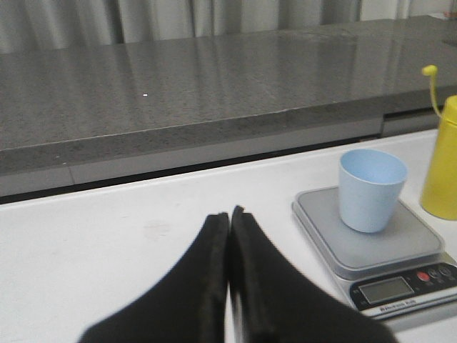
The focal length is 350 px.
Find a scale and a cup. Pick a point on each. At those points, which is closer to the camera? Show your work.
Scale: pixel (394, 273), depth ≈ 40.1 cm
Cup: pixel (372, 174), depth ≈ 44.5 cm
Compare the depths: 40.1 < 44.5
Closer: scale
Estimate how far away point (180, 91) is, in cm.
70.6
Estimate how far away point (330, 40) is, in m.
1.029
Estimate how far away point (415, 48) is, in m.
0.917
